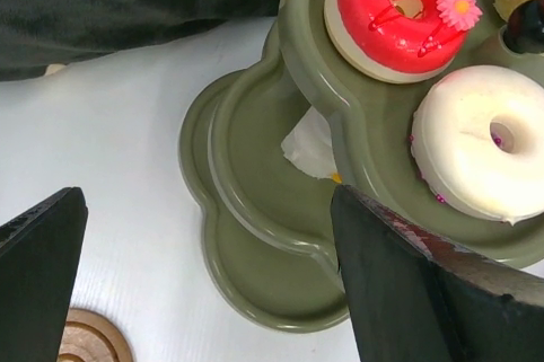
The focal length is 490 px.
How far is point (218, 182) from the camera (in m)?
0.314
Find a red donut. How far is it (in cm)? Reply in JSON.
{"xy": [411, 46], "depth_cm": 21.1}
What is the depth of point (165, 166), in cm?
45.9
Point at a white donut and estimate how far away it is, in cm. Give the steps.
Location: (493, 140)
Endpoints: (461, 211), (528, 78)
Span in the image = √((528 - 461)² + (211 - 78)²) = 149 px
Actual span ≈ 6.6 cm
Depth = focal length × actual span / span in the image = 490 × 6.6 / 149 = 21.7 cm
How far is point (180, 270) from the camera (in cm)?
42.9
